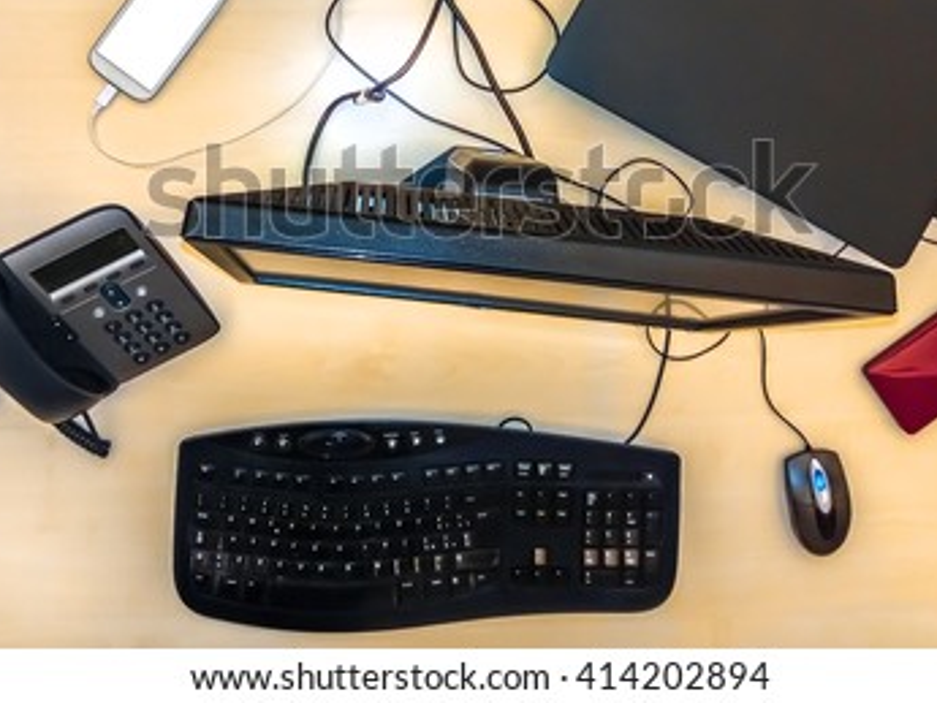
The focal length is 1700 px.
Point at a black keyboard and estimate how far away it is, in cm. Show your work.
Pixel: (419, 525)
Edge pixels: (175, 525), (674, 525)
Span in pixels = 674 − 175 = 499 px
True span ≈ 46.2 cm
Depth = focal length × true span ÷ span in pixels = 1700 × 46.2 ÷ 499 = 157.4 cm
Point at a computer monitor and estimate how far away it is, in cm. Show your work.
Pixel: (530, 259)
Edge pixels: (183, 226), (894, 291)
Span in pixels = √((894 − 183)² + (291 − 226)²) = 714 px
True span ≈ 52.2 cm
Depth = focal length × true span ÷ span in pixels = 1700 × 52.2 ÷ 714 = 124.3 cm
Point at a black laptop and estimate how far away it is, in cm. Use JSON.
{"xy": [788, 47], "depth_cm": 155.0}
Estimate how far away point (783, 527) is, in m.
1.612
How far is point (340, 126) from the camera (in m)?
1.609
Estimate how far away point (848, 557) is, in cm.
161.3
